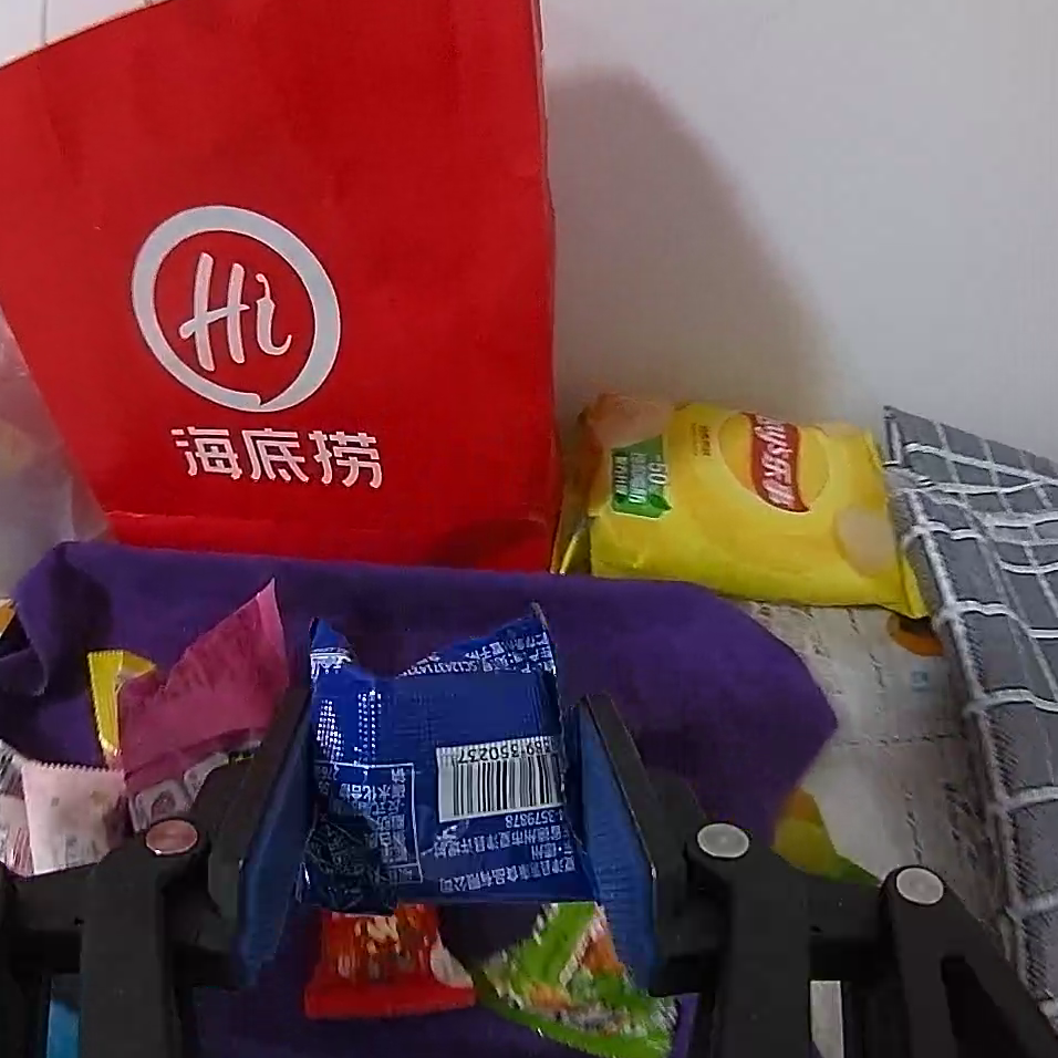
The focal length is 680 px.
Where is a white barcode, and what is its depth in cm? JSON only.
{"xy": [510, 776], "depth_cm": 10.3}
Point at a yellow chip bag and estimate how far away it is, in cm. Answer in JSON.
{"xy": [750, 506], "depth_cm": 29.5}
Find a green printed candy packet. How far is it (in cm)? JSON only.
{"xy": [566, 985], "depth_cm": 15.8}
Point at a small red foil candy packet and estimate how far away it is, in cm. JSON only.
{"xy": [381, 965], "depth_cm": 19.1}
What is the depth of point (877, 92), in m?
0.23
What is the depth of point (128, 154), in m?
0.18
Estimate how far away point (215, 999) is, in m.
0.20
